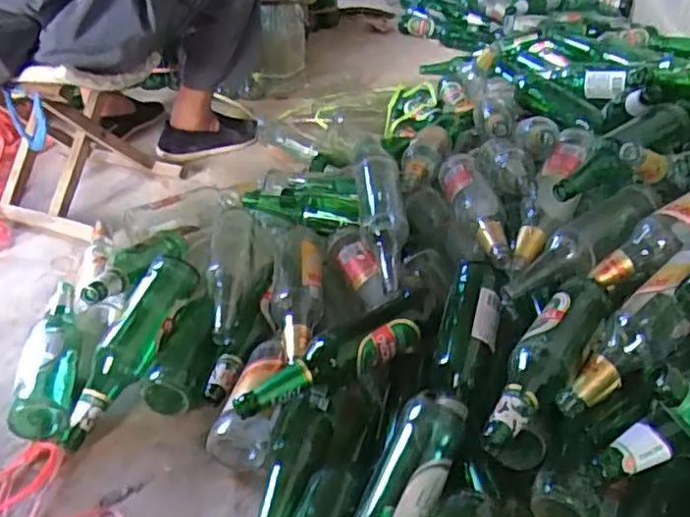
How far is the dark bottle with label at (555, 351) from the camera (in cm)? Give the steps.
Opposite edges: (602, 286), (485, 441)
Actual size ~ 20.9 cm
Apparent size = sqrt((602 - 485)**2 + (441 - 286)**2) = 194 px
Focal length ~ 640 px
Distance from the camera = focal length * actual size / apparent size = 640 * 20.9 / 194 = 68.9 cm
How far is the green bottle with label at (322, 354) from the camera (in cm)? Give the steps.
Opposite edges: (234, 408), (426, 311)
Actual size ~ 25.5 cm
Apparent size = sqrt((426 - 234)**2 + (408 - 311)**2) = 215 px
Distance from the camera = focal length * actual size / apparent size = 640 * 25.5 / 215 = 75.9 cm
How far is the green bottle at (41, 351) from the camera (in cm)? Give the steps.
Opposite edges: (65, 281), (34, 440)
Actual size ~ 21.8 cm
Apparent size = sqrt((65 - 34)**2 + (440 - 281)**2) = 162 px
Distance from the camera = focal length * actual size / apparent size = 640 * 21.8 / 162 = 86.1 cm
